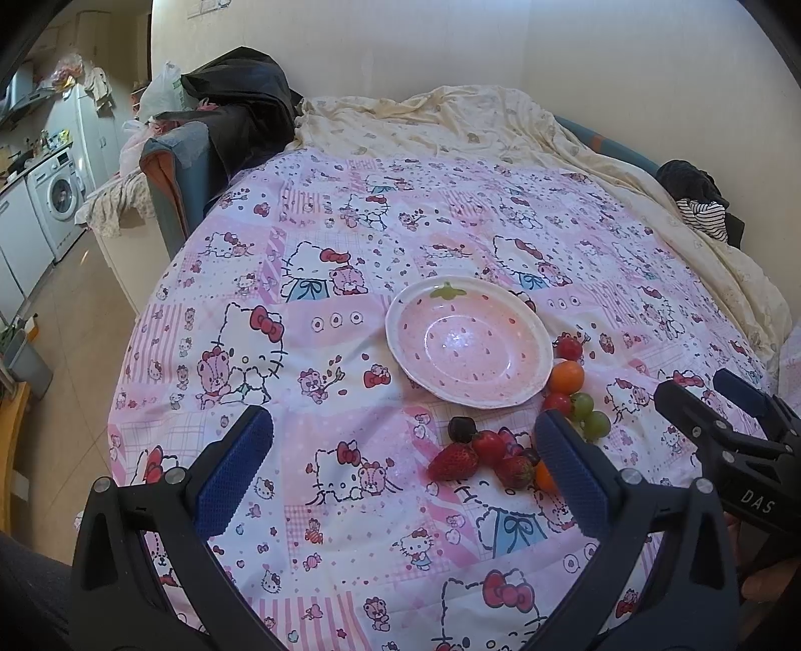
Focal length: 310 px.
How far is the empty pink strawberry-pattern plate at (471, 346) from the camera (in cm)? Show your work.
True size ≈ 19.7 cm
Opposite edges: (386, 314), (551, 369)
Size in the image = sqrt((551 - 386)^2 + (369 - 314)^2) = 174 px
Distance = focal length * true size / size in the image = 310 * 19.7 / 174 = 35.1 cm
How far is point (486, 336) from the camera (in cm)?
37.4
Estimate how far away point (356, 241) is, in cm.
46.3
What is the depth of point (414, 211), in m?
0.553
